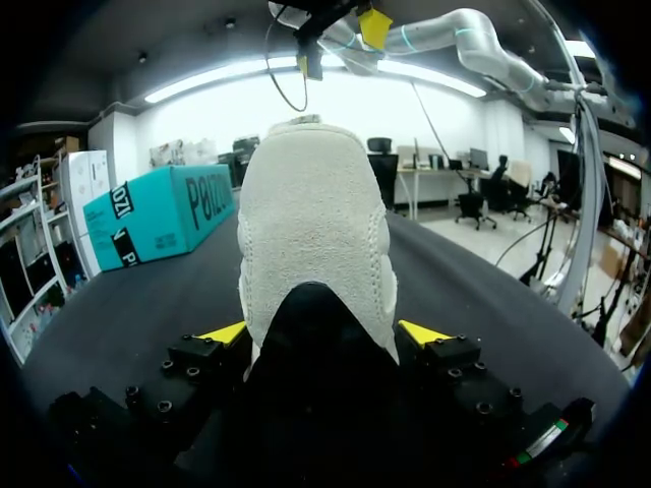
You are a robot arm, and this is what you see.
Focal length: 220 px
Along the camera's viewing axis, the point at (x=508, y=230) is 8 feet out.
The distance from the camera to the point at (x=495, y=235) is 7 feet.
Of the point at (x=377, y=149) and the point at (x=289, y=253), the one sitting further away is the point at (x=377, y=149).
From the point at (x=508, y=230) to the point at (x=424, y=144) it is 7 feet.
